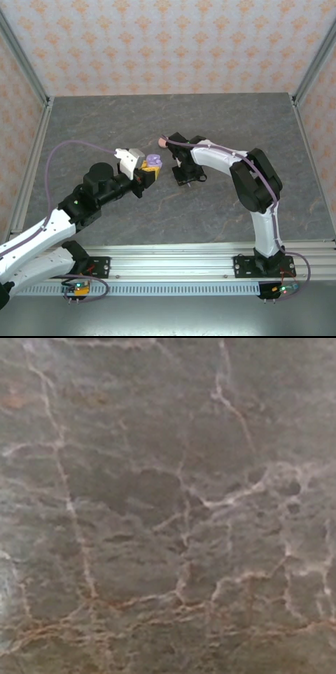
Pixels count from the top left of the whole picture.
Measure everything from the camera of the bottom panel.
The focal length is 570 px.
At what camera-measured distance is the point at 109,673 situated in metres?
0.085

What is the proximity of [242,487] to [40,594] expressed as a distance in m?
0.033

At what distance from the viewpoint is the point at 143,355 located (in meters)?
0.072

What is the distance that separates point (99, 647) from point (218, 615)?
18mm

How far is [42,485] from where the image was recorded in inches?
3.04

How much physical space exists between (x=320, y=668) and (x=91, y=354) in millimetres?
55

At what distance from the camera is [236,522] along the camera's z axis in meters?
0.078

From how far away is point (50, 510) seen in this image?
7.8 cm

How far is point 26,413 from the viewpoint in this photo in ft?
0.245

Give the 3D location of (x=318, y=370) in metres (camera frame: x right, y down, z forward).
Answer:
(0.019, -0.017, 0.072)

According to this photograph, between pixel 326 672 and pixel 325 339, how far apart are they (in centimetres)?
4.7

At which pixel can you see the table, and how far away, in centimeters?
(175,429), 7.5 centimeters

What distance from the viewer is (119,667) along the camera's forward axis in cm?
8.5

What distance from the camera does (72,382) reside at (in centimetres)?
7.3

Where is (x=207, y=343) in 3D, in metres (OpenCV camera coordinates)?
(0.005, -0.020, 0.072)
